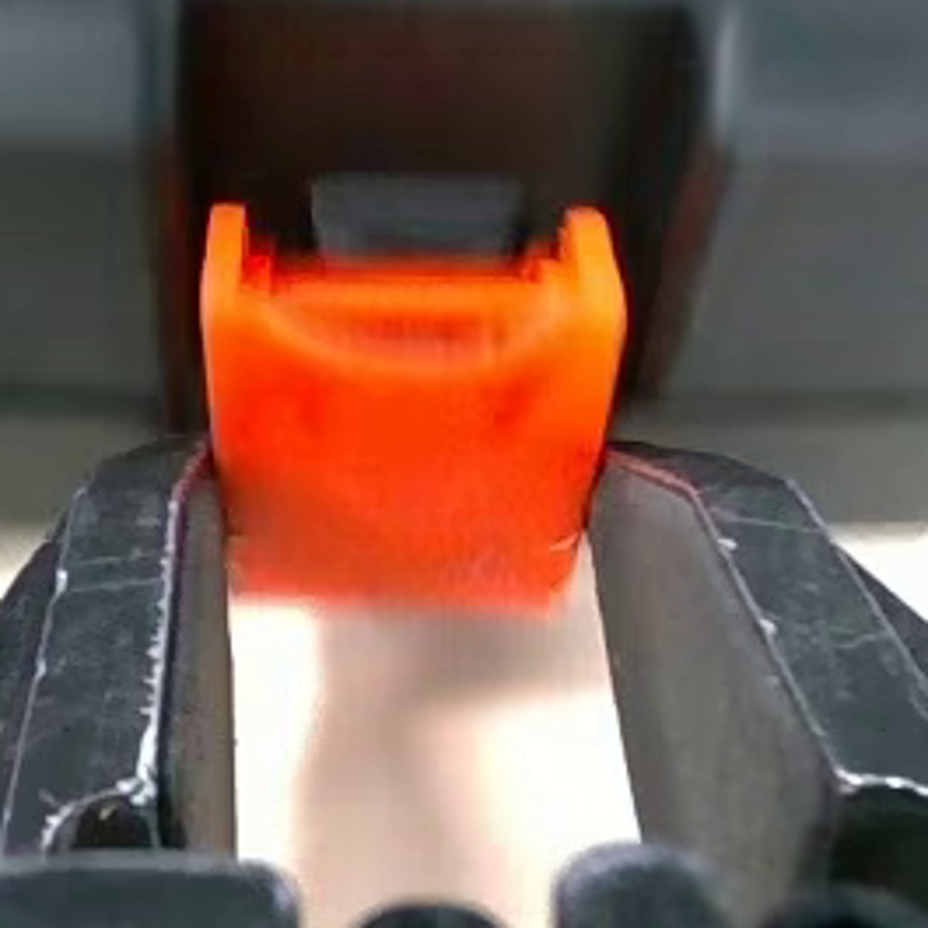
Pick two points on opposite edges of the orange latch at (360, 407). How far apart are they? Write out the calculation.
Actual span ≈ 2.9 cm
Edge pixels: (210, 406), (606, 410)
Span in pixels = sqrt((606 - 210)^2 + (410 - 406)^2) = 396 px
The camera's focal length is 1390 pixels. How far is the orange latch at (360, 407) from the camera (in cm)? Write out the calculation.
Distance from the camera = focal length * actual span / span in pixels = 1390 * 2.9 / 396 = 10.2 cm
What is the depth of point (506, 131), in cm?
10.0
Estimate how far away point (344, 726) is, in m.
0.132
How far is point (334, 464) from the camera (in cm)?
10.2
